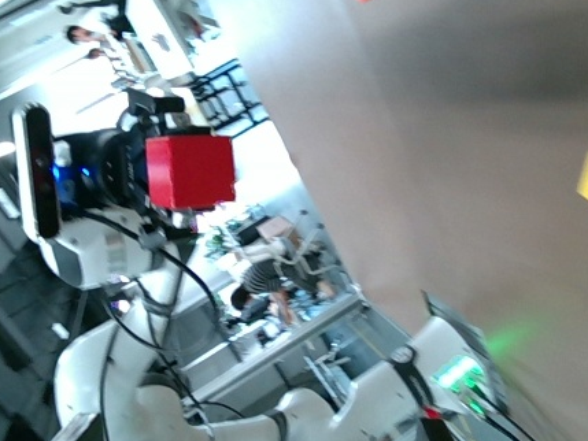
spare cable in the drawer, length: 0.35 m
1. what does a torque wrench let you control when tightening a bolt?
the torque applied
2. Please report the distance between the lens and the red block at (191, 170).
roughly 37.4 centimeters
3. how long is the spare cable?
The spare cable is 0.35 m long.
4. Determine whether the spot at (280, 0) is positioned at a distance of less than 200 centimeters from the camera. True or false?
true
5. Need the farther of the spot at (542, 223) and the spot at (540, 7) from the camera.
the spot at (542, 223)
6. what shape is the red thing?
It's a block shape, roughly a cube.
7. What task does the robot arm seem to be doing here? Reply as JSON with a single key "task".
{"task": "holding up or moving a block with the gripper"}
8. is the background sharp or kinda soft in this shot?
The background is fairly soft and grainy, with some bright areas washed out.
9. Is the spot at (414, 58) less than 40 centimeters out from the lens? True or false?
false
